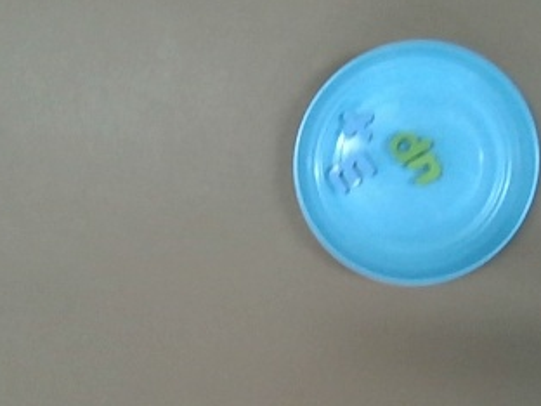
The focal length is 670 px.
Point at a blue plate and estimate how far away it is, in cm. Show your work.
Location: (418, 139)
Edge pixels: (293, 163), (538, 163)
Span in the image = 538 − 293 = 245 px
Actual span ≈ 20.0 cm
Depth = focal length × actual span ÷ span in the image = 670 × 20.0 ÷ 245 = 54.7 cm
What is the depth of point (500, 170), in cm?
55.8
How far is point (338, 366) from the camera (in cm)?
61.2
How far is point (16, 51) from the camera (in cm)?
61.1
